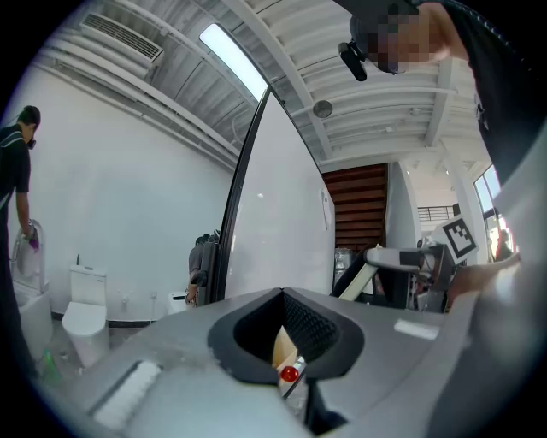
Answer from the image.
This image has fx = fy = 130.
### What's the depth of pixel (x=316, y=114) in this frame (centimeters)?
100.5 cm

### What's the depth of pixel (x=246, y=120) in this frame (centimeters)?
147.1 cm

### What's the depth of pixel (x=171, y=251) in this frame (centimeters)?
133.4 cm

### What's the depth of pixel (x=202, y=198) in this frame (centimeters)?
175.1 cm

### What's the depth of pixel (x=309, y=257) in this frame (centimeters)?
56.2 cm

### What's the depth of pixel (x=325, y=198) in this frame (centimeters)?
85.0 cm

